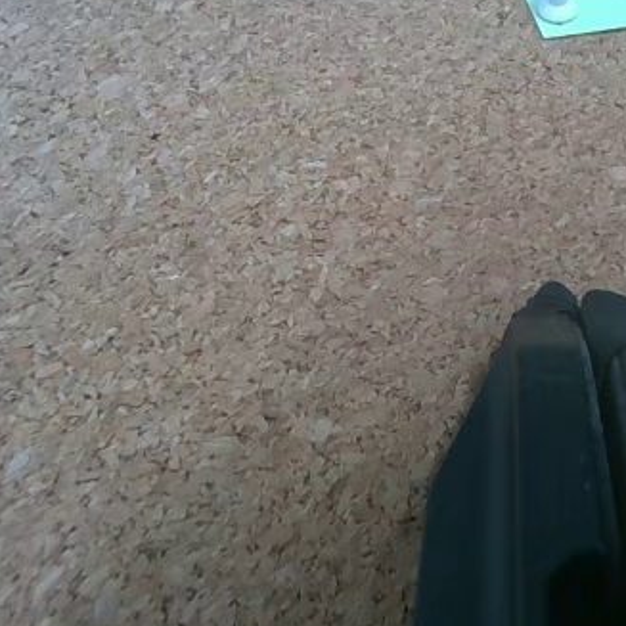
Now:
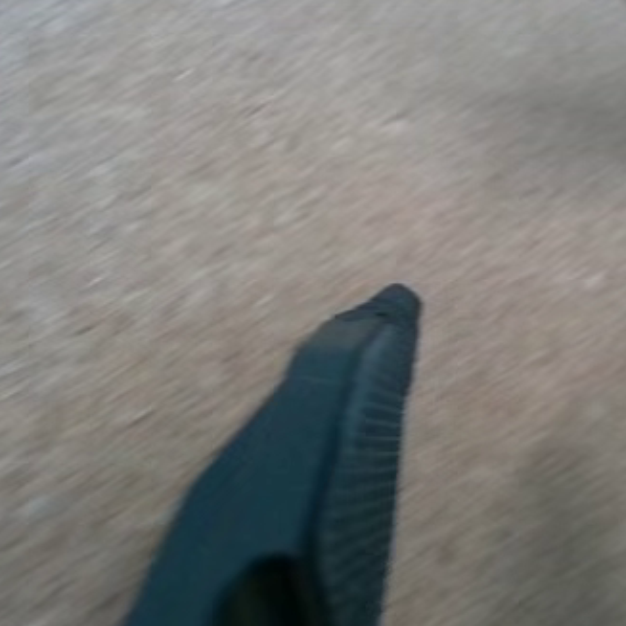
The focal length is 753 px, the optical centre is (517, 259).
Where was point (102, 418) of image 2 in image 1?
[65, 355]
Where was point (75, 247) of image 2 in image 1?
out of view
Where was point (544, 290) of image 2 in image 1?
[529, 62]
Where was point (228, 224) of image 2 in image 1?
[149, 111]
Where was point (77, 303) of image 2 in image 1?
[8, 247]
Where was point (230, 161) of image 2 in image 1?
[135, 43]
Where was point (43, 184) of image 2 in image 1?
out of view
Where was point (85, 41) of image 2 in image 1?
out of view
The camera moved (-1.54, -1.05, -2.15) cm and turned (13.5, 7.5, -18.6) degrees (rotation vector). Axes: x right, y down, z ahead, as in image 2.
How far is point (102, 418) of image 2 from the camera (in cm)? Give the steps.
In image 1: (65, 355)
Lens distortion: small
Corrected for the turn = (65, 355) rotated by (-13.5, -7.5, 18.6) degrees = (-140, 368)
Shift in x = -140 − 102 = -242 px
Pixels from centre = -140 − 517 = -657 px
Depth = (focal length × move right − pixels from centre × move ahead) ÷ shift = (753 × (-1.54) − (-657) × (-2.15)) ÷ (-242) = (-1159.62 − 1412.55) ÷ (-242) = -2572.17 ÷ (-242) = 10.6 cm
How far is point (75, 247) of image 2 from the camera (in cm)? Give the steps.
In image 1: out of view, so can't triangulate
Estimated depth ≈ 12.3 cm
